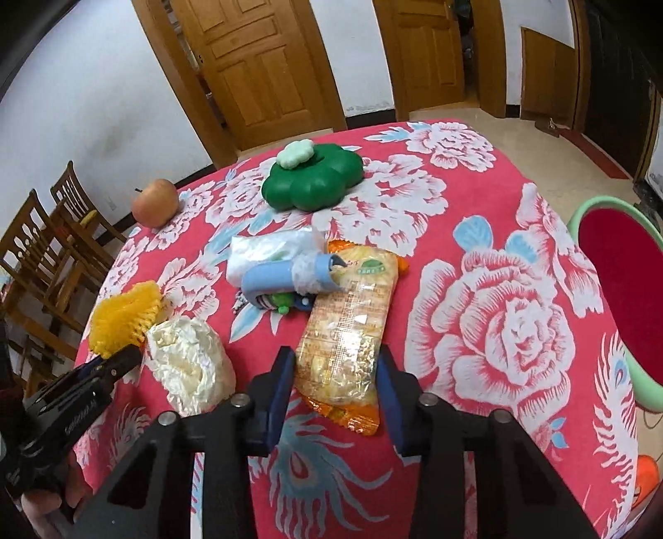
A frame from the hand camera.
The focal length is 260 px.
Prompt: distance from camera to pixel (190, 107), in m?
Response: 1.160 m

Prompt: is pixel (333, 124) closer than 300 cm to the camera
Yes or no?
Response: yes

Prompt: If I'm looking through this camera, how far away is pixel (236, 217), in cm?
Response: 24.1 cm

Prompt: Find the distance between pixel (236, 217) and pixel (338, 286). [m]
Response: 0.168 m

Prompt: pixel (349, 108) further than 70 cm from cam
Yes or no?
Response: yes

